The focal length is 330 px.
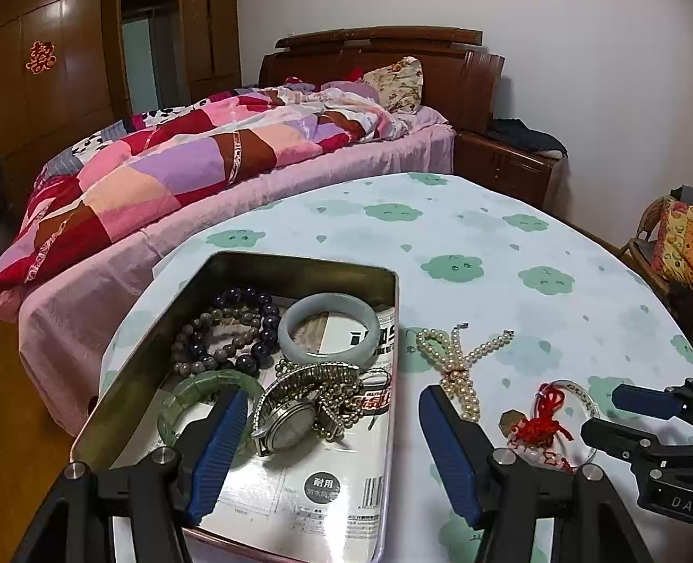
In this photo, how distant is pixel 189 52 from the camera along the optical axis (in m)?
2.320

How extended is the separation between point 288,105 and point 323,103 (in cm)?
16.8

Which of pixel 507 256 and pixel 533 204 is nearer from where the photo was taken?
pixel 507 256

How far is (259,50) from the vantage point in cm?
260.1

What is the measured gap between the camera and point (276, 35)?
2.368m

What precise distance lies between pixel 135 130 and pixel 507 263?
1953 millimetres

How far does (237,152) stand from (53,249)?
579mm

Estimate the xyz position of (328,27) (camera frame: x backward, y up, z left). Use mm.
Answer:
(-2009, 2015, 113)

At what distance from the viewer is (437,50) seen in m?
1.472

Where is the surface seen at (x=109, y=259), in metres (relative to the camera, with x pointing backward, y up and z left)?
(-0.607, 0.060, 0.543)

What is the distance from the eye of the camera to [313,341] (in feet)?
0.773

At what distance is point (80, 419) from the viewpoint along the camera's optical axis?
59.5cm

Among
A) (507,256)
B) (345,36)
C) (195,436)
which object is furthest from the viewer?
(345,36)

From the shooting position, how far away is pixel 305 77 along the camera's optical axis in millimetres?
2100

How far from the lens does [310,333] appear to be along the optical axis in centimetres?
24.2

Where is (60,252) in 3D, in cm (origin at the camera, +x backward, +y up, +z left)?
(-54.4, 8.6, 66.5)

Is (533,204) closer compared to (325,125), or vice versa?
(325,125)

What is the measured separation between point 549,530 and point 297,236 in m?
0.345

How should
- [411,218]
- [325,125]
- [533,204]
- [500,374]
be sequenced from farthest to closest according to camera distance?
[533,204]
[325,125]
[411,218]
[500,374]

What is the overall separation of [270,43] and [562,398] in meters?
3.392

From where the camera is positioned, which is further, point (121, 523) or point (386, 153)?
point (386, 153)

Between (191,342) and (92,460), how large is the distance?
0.112m

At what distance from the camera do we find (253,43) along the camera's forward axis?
259.0cm
